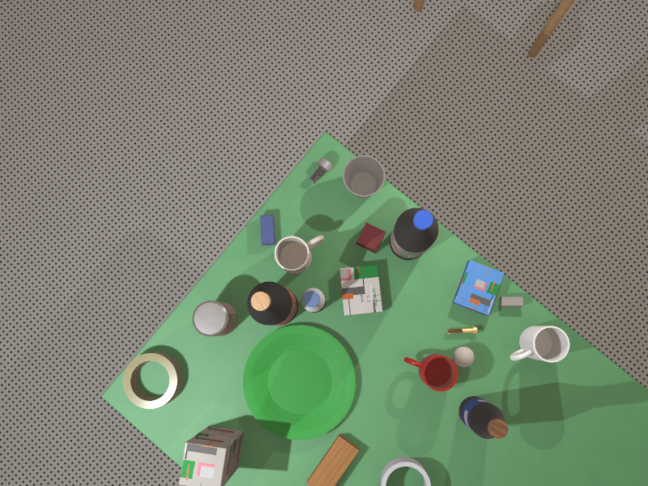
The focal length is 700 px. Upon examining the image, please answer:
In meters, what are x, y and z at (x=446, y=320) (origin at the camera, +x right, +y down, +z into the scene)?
(0.243, 0.153, 1.390)

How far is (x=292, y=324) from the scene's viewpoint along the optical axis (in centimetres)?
140.0

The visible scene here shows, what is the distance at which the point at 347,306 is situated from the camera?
1.373m

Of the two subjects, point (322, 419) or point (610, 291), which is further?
point (610, 291)

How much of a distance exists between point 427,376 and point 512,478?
25.1cm

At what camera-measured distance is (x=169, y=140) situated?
7.102 ft

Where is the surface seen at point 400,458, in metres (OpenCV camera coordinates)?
(0.147, 0.415, 1.348)

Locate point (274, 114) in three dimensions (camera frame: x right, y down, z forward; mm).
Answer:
(-151, -396, 2161)

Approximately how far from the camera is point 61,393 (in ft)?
6.851

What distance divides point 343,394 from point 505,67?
4.119 ft

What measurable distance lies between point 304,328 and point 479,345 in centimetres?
34.6

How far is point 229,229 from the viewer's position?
83.68 inches

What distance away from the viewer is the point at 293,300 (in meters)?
1.295

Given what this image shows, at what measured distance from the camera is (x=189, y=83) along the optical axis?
2183 millimetres

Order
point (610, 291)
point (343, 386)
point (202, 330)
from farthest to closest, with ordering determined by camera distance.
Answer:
point (610, 291), point (343, 386), point (202, 330)

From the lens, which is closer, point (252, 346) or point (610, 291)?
point (252, 346)

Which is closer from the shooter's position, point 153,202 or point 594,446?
point 594,446

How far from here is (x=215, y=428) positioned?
1.358 metres

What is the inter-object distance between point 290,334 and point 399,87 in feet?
3.466

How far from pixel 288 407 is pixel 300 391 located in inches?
1.46

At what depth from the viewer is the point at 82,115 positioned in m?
2.185

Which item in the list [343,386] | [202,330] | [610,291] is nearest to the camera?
[202,330]

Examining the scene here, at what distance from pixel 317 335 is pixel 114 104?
119.6cm
